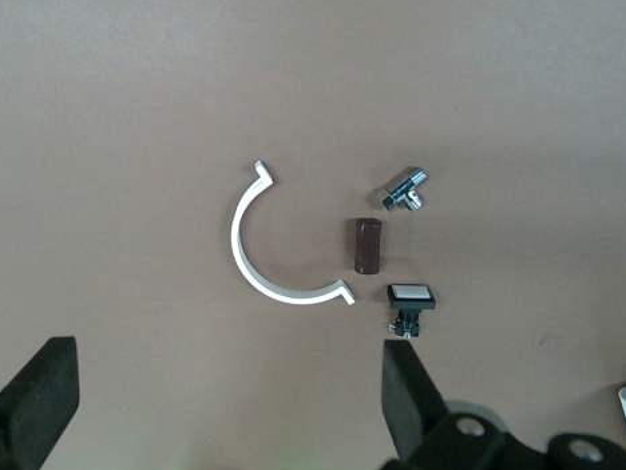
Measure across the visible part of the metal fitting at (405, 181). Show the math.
Real size: about 4.3 cm
Edges: (404, 205), (406, 168)
Size in the image = sqrt((406 - 404)^2 + (205 - 168)^2) = 37 px
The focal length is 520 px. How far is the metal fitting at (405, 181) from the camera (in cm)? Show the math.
Distance = focal length * real size / size in the image = 520 * 4.3 / 37 = 60.4 cm
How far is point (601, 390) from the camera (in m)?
0.64
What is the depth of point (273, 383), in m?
0.66
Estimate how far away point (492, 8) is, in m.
0.57
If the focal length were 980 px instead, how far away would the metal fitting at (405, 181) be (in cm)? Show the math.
Distance = focal length * real size / size in the image = 980 * 4.3 / 37 = 113.9 cm
